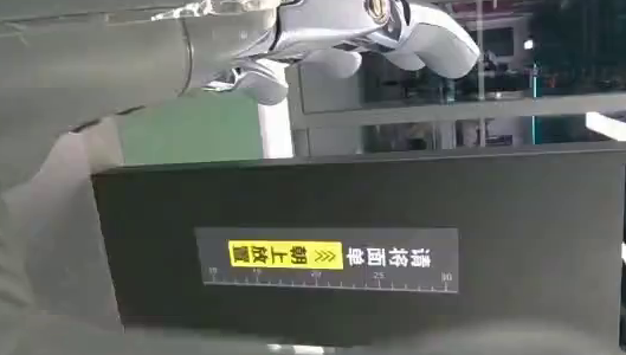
Q1. Now determine: pixel [414, 318] or pixel [111, 211], which is farther from the camera?
A1. pixel [111, 211]

Q2. What distance separates pixel [473, 194] from the camera (centimetres)? A rough figure will do. Spell it out.
A2. thirty-three centimetres

Q3. please estimate depth for pixel [495, 290]
(in centimetres) A rough figure will do. Spell it out.
A3. thirty-four centimetres

Q4. From the camera, how far is pixel [253, 180] (centimetres)? A rough figure will do. Spell it out.
A4. thirty-nine centimetres

Q5. distance camera pixel [412, 192]
(in centimetres) A rough figure will do. Spell it out.
A5. thirty-four centimetres

Q6. What distance separates pixel [516, 239] from the camera (centimetres)? A rough figure will do. Spell it out.
A6. thirty-three centimetres

